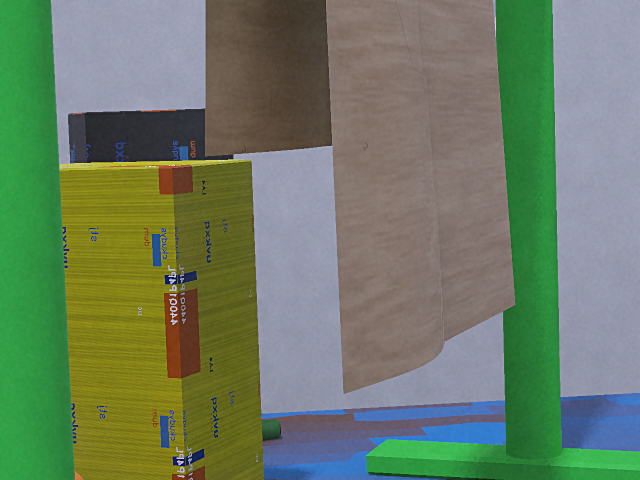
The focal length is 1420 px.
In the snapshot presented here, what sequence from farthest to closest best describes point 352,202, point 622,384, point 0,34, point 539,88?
point 622,384
point 539,88
point 352,202
point 0,34

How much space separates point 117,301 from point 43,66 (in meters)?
0.315

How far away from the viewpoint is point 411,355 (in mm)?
409

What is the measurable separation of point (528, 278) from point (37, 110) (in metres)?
0.445

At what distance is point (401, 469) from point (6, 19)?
0.485 m

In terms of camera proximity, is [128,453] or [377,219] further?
[128,453]

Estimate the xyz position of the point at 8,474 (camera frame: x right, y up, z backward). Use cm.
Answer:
(-5.3, -4.0, -24.4)

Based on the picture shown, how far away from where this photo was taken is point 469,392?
3079 millimetres

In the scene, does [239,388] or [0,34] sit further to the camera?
[239,388]

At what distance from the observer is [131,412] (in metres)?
0.556

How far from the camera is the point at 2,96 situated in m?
0.239

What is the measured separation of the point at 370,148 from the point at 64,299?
15.5 cm

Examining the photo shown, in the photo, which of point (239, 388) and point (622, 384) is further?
point (622, 384)

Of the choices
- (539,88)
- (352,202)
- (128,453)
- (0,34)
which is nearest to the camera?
(0,34)

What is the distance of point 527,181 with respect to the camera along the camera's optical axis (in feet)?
2.162

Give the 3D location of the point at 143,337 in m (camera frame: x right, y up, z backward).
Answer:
(-0.068, -0.038, -0.551)

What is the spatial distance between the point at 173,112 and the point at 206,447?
0.261m

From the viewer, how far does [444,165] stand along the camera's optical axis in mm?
461

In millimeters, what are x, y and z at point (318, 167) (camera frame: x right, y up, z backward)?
(-3, 158, -3105)

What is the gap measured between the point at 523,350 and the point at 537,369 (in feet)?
0.036

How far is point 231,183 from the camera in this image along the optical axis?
58.1 cm

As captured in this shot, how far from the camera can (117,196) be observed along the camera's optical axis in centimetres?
55.0

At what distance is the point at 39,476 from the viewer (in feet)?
0.810
